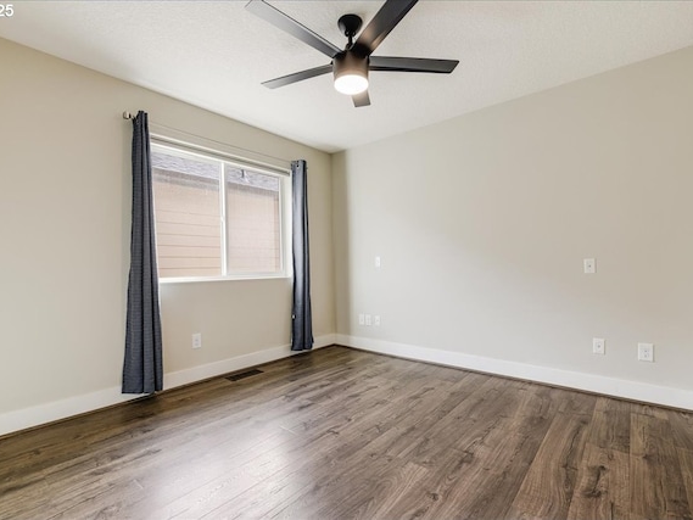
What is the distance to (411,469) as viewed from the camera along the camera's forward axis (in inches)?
68.9

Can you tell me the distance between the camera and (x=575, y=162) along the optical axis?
2.80 metres

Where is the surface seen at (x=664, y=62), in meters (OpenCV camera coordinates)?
(2.28, -1.42, 2.44)

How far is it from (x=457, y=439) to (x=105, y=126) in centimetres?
332

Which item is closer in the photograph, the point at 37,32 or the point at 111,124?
the point at 37,32

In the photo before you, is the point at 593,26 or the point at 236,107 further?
the point at 236,107

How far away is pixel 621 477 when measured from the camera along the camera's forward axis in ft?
5.42

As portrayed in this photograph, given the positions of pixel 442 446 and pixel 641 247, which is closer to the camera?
pixel 442 446

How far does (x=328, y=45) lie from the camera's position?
1910 millimetres

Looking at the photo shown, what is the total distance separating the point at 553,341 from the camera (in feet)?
9.50

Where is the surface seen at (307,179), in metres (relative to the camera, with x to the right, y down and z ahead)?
(-0.48, -0.99, 4.21)

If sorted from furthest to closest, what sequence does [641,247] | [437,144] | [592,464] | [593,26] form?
[437,144] → [641,247] → [593,26] → [592,464]

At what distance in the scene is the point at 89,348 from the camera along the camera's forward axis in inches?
98.4

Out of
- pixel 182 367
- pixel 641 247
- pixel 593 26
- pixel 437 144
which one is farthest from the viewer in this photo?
pixel 437 144

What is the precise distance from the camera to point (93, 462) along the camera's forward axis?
6.11ft

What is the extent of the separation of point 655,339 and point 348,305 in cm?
293

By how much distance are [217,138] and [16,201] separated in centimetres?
163

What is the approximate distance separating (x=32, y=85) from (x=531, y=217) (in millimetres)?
3891

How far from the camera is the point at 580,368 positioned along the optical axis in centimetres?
278

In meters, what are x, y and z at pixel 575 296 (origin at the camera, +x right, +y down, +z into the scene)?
(1.88, 0.30, 2.80)

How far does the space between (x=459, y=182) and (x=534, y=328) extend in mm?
1537

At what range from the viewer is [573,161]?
281cm

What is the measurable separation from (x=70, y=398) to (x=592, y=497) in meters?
3.16
